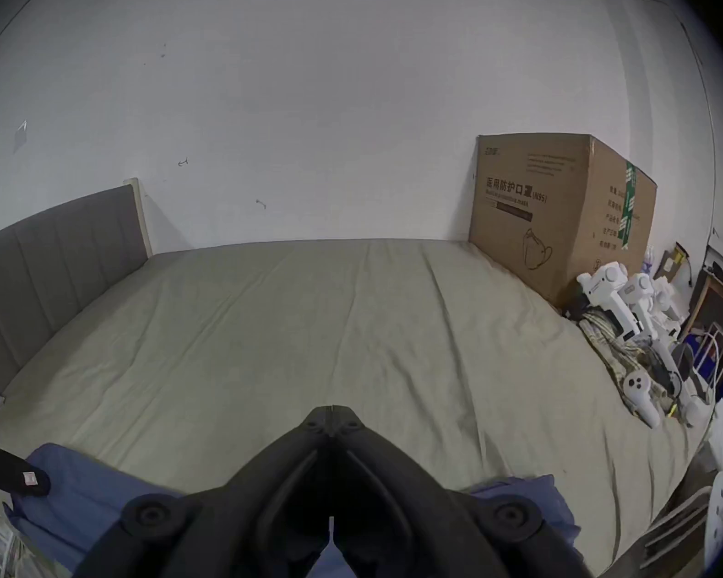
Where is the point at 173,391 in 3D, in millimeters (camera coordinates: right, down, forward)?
(-291, 160, 313)

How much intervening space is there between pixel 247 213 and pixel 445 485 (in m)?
1.09

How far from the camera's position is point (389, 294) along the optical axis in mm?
639

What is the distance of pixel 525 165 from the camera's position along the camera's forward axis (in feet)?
2.37

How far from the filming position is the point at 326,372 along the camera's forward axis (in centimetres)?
39.2

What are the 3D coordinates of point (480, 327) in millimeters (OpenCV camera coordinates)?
(258, 79, 523)

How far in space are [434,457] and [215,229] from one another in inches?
44.07

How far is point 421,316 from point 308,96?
90.2cm

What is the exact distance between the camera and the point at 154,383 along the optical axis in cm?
31.9

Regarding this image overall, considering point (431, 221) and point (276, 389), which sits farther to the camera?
point (431, 221)

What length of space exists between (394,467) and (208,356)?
1.445ft

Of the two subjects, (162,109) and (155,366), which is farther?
(162,109)

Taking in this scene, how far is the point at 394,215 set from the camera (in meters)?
1.08

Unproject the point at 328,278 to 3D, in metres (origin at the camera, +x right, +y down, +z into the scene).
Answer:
(-0.091, -0.029, 0.710)

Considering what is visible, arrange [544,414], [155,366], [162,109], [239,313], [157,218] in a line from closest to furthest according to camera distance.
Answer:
1. [544,414]
2. [155,366]
3. [239,313]
4. [162,109]
5. [157,218]

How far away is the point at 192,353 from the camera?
1.308 ft

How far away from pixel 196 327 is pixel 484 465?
1.856ft

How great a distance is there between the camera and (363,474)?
66 millimetres

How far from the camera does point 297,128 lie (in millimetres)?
869

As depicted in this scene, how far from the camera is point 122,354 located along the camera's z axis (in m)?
0.36

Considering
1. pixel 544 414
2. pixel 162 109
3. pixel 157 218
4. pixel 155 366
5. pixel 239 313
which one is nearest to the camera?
pixel 544 414

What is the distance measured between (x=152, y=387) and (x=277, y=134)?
0.95 m

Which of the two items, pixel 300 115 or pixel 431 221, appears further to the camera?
pixel 431 221
